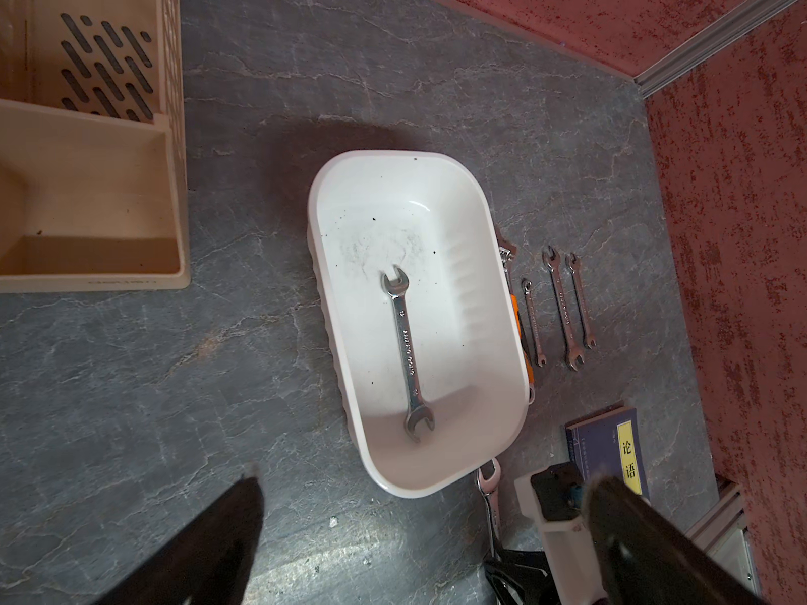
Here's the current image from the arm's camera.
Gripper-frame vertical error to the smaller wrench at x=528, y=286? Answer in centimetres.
down: 8.8 centimetres
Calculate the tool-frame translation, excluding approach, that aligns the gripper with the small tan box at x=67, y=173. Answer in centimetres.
left: 20.7 centimetres / up: 6.1 centimetres
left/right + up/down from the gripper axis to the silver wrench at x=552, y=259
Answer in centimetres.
right: 16.7 centimetres / down: 6.9 centimetres
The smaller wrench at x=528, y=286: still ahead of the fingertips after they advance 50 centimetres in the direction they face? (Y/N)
N
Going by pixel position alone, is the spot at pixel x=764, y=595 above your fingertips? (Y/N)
N
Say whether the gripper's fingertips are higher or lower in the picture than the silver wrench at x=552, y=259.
lower
